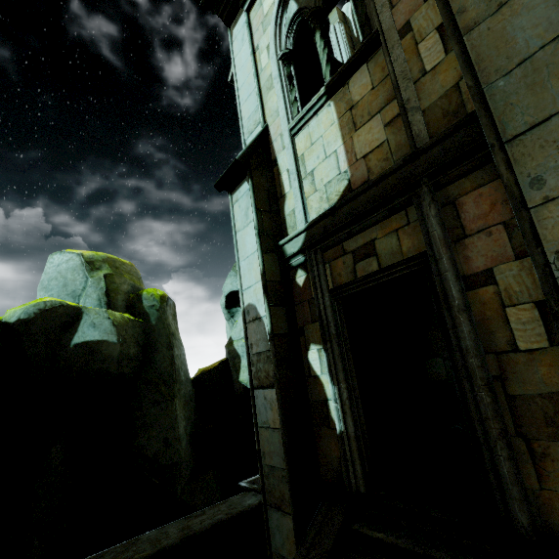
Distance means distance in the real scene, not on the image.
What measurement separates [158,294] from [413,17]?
7.89m

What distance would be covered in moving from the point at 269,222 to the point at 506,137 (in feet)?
11.8

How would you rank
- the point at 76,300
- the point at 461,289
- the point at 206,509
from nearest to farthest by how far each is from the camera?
the point at 461,289
the point at 206,509
the point at 76,300

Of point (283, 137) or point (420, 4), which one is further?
point (283, 137)

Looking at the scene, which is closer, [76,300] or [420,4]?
[420,4]

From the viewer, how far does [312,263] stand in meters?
4.71

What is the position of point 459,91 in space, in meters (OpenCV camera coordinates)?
(1.87, -1.95, 3.21)

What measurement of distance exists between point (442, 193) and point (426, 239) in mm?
512

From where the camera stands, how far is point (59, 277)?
8341mm

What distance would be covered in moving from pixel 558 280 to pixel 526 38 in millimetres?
1851

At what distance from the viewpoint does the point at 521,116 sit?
7.62ft

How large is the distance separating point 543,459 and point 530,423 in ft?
0.91

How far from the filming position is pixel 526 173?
7.46 ft

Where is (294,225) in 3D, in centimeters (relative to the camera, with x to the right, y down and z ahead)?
(26, -91, 529)

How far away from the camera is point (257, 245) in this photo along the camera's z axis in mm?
5155

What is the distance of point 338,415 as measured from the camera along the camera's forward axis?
410 centimetres

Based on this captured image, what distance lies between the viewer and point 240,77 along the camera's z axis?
707cm

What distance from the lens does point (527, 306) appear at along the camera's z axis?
262cm

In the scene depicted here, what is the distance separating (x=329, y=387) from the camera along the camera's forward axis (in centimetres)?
422

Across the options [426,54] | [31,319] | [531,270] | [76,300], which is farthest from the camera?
[76,300]

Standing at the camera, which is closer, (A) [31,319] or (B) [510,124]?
(B) [510,124]

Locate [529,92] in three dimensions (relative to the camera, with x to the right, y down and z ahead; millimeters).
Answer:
(1868, -1395, 2293)

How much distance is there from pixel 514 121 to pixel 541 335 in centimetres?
174
